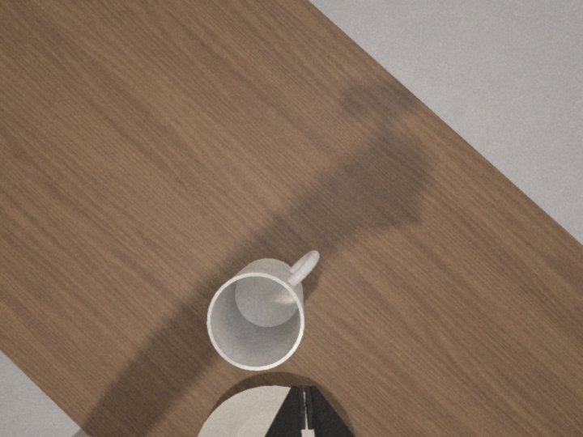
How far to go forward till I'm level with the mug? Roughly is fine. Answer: 22 cm
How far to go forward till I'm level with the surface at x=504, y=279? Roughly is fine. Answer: 21 cm
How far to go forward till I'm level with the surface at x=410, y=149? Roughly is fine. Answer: 22 cm
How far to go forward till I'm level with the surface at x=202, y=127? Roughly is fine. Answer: 23 cm
